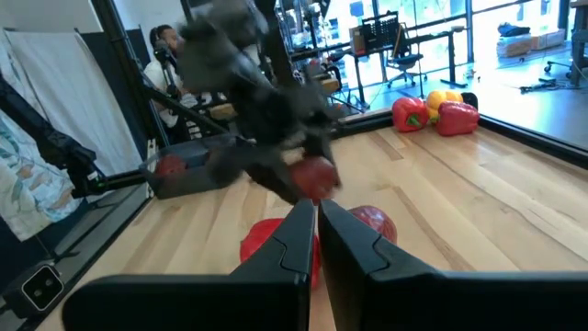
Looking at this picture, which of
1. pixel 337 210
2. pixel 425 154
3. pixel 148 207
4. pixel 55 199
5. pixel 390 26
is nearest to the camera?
pixel 337 210

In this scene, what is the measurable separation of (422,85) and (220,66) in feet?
13.965

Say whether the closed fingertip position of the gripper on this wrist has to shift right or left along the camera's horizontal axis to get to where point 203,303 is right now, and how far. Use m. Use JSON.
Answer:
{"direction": "left", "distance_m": 0.021}

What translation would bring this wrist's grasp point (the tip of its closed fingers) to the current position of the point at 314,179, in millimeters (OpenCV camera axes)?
(16, -1, 242)

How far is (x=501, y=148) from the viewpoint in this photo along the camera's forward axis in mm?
507

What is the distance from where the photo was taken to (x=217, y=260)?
404 mm

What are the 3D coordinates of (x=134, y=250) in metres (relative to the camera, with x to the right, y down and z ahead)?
(-0.255, 0.138, 0.479)

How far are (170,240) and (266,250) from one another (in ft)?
1.541

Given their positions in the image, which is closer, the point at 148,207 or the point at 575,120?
the point at 148,207

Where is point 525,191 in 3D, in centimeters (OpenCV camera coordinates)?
(30.4, 3.5, 38.4)

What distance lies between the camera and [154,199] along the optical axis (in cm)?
66.8

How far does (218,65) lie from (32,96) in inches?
105.13

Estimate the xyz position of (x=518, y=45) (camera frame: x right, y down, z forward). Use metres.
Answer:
(3.072, -1.622, 3.995)

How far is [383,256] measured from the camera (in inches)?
2.51

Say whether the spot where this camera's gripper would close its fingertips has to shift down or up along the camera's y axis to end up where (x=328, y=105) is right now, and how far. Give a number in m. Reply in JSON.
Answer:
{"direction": "up", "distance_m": 0.098}

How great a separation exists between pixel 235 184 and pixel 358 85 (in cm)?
360.8

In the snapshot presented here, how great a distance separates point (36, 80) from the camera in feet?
7.307

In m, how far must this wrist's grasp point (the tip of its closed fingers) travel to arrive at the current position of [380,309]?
0.059

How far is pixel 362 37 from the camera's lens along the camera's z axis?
146.07 inches

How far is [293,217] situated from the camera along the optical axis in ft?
0.287

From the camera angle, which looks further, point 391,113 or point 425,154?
point 391,113

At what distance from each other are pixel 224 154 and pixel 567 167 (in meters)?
0.466

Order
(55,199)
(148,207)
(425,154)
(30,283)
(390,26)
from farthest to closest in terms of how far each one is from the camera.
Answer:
(390,26) → (55,199) → (148,207) → (425,154) → (30,283)

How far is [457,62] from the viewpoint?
4.089 metres

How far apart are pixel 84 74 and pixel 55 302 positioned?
2961 mm

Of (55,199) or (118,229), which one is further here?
(55,199)

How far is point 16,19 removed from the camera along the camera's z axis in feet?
8.354
